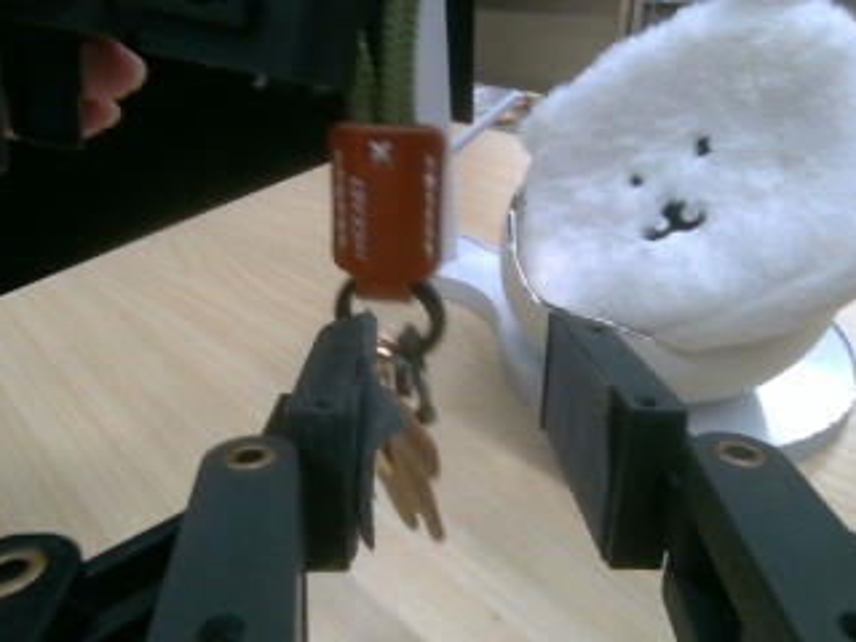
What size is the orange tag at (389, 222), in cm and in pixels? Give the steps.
Physical span ~ 3.2 cm
Edges: (389, 127), (389, 298)
Span in pixels = 298 - 127 = 171 px
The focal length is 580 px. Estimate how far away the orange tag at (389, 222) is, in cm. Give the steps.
Distance from the camera = focal length * physical span / span in pixels = 580 * 3.2 / 171 = 10.9 cm
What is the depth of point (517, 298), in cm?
24.3
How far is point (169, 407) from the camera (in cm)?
29.6
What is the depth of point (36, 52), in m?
0.142
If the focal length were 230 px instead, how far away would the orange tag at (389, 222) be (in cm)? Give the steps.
Distance from the camera = focal length * physical span / span in pixels = 230 * 3.2 / 171 = 4.3 cm
